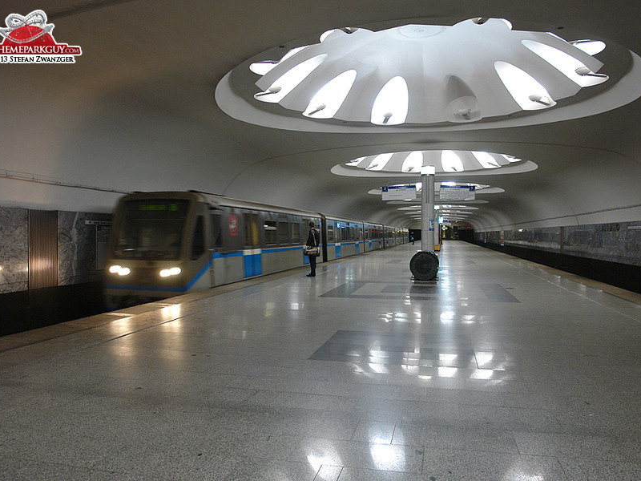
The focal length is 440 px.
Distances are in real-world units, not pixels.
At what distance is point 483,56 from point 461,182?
53.2ft

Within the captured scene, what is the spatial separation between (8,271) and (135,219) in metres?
2.67

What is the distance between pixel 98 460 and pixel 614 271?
14.8 metres

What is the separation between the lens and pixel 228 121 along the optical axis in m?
11.9

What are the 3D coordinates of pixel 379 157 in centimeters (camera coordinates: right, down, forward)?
(302, -425, 2262)

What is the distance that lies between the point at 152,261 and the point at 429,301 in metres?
6.24

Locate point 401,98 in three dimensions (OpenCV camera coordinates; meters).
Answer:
(2.42, -4.22, 13.10)

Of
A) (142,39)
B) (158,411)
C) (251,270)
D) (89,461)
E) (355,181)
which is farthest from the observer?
(355,181)

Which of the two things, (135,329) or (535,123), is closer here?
(135,329)

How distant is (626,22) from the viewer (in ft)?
19.9

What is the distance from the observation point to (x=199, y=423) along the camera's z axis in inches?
142

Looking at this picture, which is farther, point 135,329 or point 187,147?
point 187,147

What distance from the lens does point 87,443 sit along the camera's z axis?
10.8ft

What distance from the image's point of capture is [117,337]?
646cm

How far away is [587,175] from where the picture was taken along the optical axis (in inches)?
670

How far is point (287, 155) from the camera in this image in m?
16.6

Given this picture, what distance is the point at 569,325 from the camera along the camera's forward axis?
7.17m

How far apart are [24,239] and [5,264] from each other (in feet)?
2.16

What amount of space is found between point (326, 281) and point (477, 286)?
440cm

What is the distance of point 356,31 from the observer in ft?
31.9

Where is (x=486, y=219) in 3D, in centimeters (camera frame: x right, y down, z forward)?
(1999, -255, 5290)

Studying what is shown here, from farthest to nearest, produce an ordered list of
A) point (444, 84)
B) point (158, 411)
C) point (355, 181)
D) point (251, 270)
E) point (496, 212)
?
point (496, 212)
point (355, 181)
point (251, 270)
point (444, 84)
point (158, 411)

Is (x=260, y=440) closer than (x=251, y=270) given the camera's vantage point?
Yes
